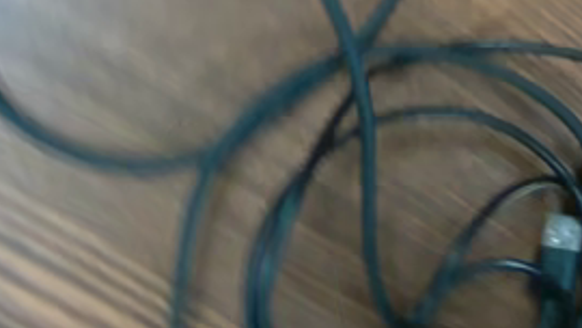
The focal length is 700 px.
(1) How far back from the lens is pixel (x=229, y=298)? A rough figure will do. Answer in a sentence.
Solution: In camera coordinates, pixel (x=229, y=298) has a depth of 22 cm.
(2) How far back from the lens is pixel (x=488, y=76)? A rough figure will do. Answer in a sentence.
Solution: In camera coordinates, pixel (x=488, y=76) has a depth of 23 cm.
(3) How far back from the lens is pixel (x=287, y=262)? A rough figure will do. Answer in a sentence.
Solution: In camera coordinates, pixel (x=287, y=262) has a depth of 22 cm.
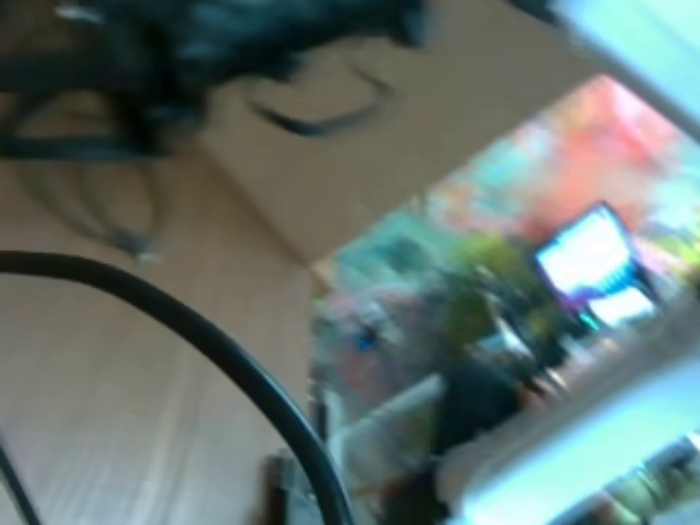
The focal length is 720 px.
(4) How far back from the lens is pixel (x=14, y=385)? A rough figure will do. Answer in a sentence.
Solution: In camera coordinates, pixel (x=14, y=385) has a depth of 41 cm.
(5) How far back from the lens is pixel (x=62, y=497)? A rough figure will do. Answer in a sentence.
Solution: In camera coordinates, pixel (x=62, y=497) has a depth of 39 cm.
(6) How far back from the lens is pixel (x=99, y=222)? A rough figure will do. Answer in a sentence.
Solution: In camera coordinates, pixel (x=99, y=222) has a depth of 58 cm.
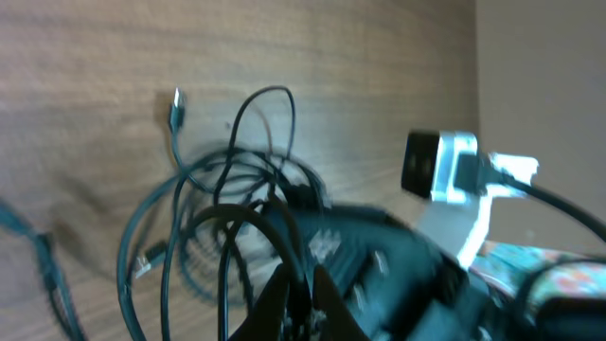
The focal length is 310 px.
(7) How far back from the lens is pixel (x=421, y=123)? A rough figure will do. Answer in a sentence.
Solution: In camera coordinates, pixel (x=421, y=123) has a depth of 55 cm.
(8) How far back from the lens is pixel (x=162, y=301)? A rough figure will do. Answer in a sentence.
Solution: In camera coordinates, pixel (x=162, y=301) has a depth of 25 cm.
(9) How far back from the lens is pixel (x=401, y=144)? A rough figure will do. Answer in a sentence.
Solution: In camera coordinates, pixel (x=401, y=144) has a depth of 51 cm.
